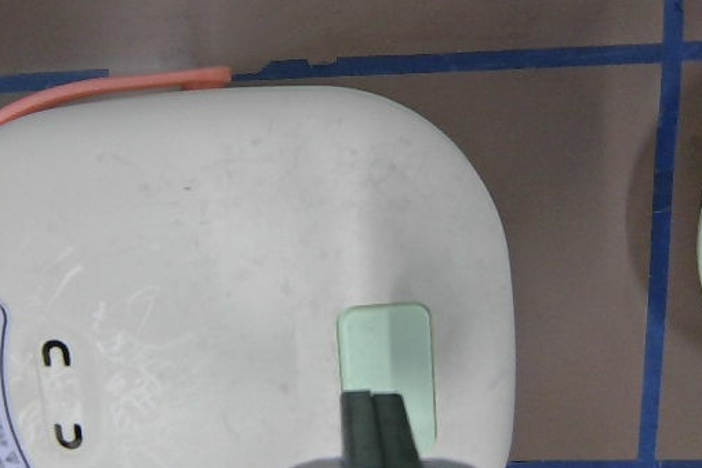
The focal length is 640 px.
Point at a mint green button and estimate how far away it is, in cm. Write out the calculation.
Position in the image: (384, 338)
Opposite edges: (340, 381), (432, 376)
Size in pixels = sqrt((432 - 340)^2 + (381 - 376)^2) = 92 px
Physical size ≈ 2.6 cm
Distance from the camera = focal length * physical size / size in pixels = 640 * 2.6 / 92 = 18.1 cm
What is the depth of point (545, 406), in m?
0.37
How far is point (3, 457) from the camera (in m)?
0.19
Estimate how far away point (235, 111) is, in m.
0.18
